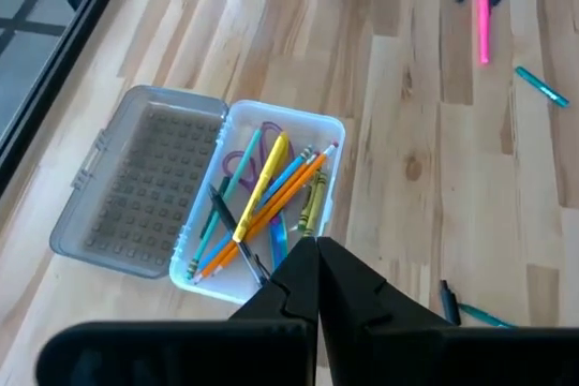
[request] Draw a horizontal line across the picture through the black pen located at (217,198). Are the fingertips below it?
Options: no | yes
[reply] yes
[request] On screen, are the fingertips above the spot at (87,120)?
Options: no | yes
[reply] no
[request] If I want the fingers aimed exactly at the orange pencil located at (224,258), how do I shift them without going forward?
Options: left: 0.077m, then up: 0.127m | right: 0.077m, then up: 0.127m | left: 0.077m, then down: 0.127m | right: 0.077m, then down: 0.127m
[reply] left: 0.077m, then down: 0.127m
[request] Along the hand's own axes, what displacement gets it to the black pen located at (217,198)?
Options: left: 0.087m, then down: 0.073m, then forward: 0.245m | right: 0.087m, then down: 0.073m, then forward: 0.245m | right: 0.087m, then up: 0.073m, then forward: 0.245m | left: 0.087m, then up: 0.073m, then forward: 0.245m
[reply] left: 0.087m, then down: 0.073m, then forward: 0.245m
